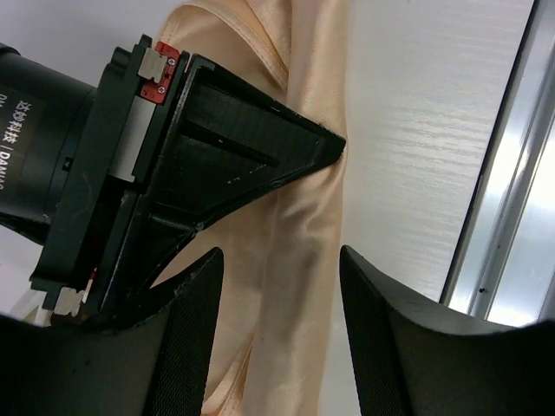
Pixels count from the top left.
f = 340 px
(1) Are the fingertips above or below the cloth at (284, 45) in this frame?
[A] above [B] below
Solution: [B]
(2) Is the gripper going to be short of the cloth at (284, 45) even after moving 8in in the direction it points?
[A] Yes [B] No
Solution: [B]
